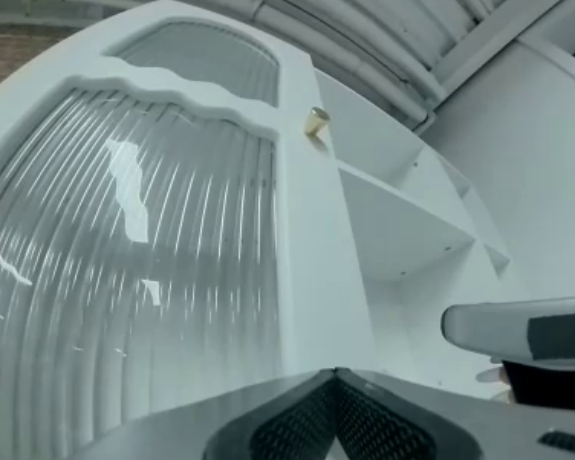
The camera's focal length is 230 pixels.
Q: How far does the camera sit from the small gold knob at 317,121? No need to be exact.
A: 20 cm
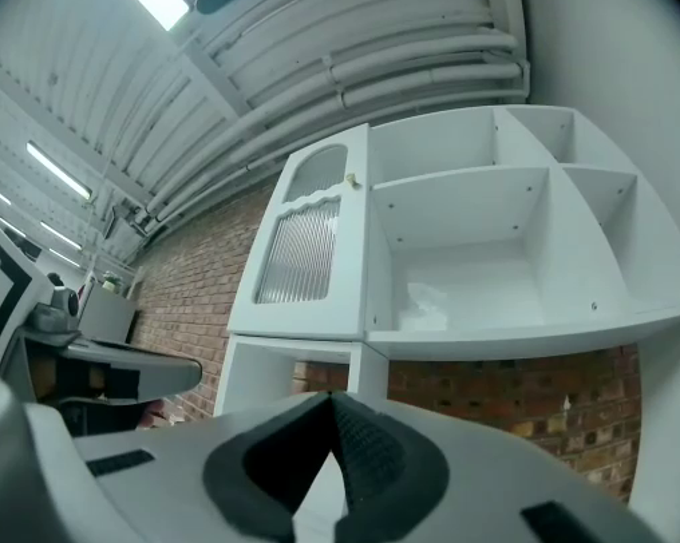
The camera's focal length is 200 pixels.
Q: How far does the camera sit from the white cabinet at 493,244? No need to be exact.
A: 48 cm
